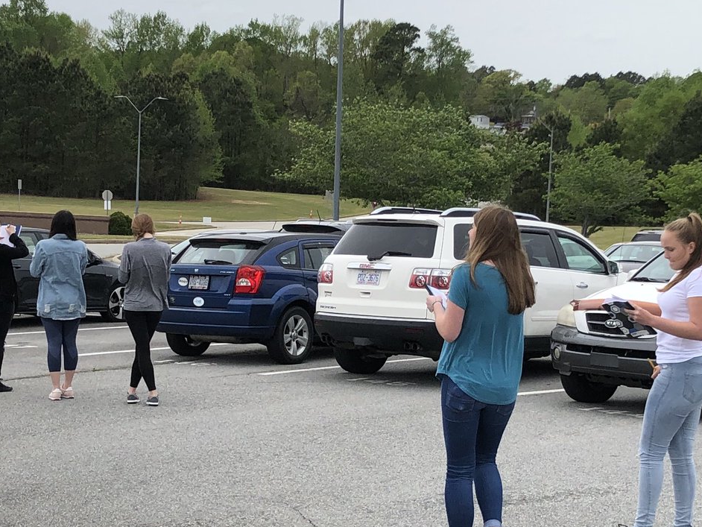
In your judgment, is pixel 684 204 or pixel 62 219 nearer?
pixel 62 219

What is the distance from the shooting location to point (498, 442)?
16.5ft

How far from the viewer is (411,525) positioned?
6020 mm

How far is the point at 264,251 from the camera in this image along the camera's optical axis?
533 inches

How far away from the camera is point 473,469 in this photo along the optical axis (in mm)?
4923

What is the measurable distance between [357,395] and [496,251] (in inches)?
250

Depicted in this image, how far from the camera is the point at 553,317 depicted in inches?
480

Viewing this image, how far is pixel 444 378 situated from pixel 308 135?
38.4 meters

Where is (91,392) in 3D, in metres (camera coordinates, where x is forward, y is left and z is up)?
(10.97, 2.59, -1.29)

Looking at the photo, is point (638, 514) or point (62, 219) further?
point (62, 219)

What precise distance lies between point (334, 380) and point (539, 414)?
2900 mm

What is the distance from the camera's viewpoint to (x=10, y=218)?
58.7 meters

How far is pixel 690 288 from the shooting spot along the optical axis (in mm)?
5472

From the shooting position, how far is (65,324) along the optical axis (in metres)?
10.4

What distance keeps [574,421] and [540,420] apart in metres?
0.30

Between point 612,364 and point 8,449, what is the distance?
5.05m

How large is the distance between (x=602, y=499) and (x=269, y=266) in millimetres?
7350

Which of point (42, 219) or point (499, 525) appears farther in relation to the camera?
point (42, 219)

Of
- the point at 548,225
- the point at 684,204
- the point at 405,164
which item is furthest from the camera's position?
the point at 684,204

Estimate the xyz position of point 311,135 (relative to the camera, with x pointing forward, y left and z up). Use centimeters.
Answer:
(4271, 157, 504)

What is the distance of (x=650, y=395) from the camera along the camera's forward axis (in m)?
5.60

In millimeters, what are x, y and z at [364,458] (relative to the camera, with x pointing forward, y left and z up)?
(7806, -94, -1398)

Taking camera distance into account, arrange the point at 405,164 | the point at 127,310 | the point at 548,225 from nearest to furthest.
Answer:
the point at 127,310
the point at 548,225
the point at 405,164
